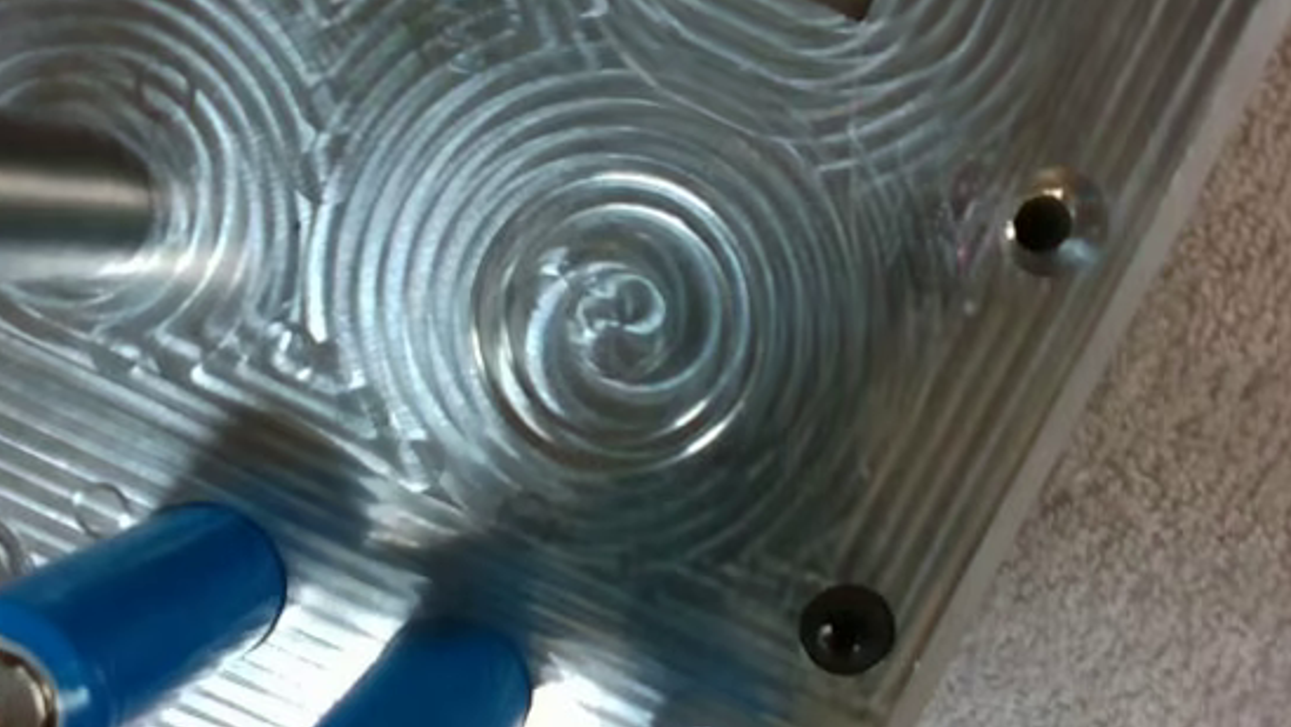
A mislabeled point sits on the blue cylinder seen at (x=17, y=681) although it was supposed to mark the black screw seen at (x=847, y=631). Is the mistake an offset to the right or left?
Left.

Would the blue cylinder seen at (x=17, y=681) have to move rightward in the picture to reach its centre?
Yes.

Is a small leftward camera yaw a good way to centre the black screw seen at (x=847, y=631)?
No.

